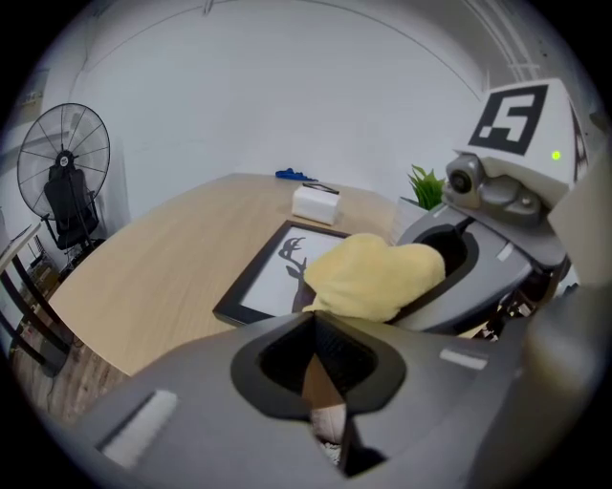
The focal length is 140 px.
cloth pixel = [373, 277]
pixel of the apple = no apple visible
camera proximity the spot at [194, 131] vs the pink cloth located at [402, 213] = not in this picture
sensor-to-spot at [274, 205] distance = 37 cm
